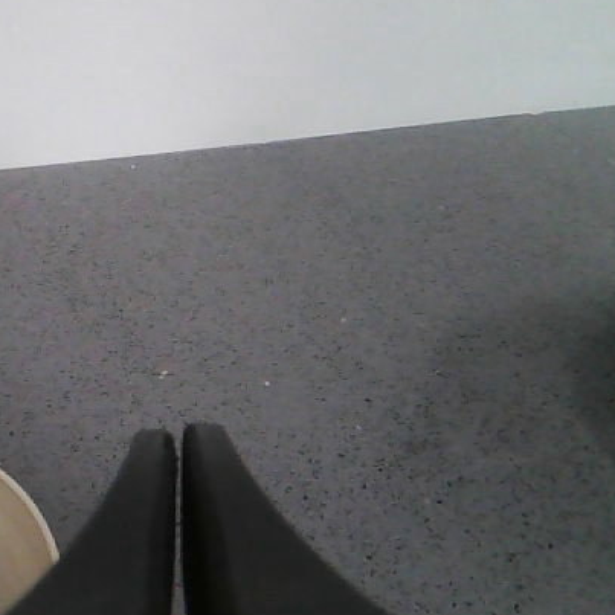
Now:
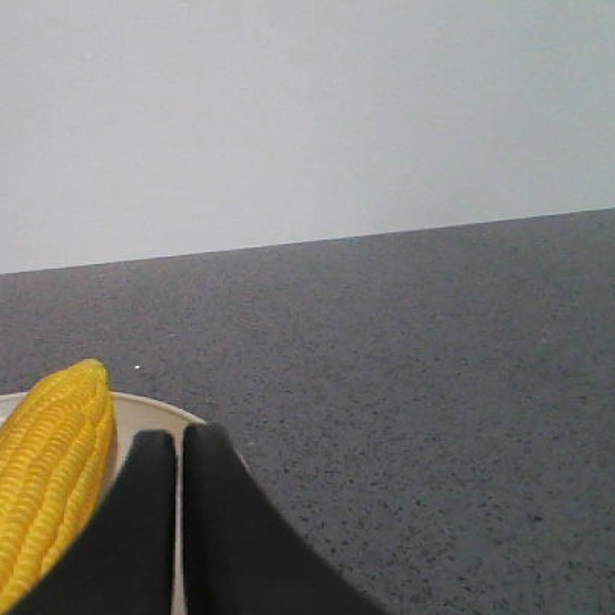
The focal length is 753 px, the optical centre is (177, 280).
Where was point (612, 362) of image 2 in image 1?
[397, 352]
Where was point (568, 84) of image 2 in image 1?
out of view
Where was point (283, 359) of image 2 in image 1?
[101, 344]
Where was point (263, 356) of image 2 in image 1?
[81, 339]
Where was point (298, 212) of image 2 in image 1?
[124, 113]
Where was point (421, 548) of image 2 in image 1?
out of view
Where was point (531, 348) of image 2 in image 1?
[331, 331]
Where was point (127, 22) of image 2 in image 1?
out of view
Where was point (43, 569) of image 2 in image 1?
out of view
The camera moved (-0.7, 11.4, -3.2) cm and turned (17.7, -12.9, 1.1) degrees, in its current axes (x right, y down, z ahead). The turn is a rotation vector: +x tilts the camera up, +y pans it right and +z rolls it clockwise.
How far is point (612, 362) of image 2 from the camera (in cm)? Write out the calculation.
Same point in image 1: (397, 352)
Lens distortion: small
Without the rotation = (397, 352) rotated by (-17.7, 12.9, -1.1) degrees = (633, 618)
Disparity in y = 618 − 362 = 256 px
Pixels from centre = 618 − 280 = 338 px
Depth = (focal length × move down − pixels from centre × move ahead) ÷ disparity = (753 × 11.4 − 338 × (-3.2)) ÷ 256 = (8584.2 − (-1081.6)) ÷ 256 = 9665.8 ÷ 256 = 37.8 cm
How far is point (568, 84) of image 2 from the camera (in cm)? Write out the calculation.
Same point in image 1: out of view, so can't triangulate
Estimated depth ≈ 63.6 cm
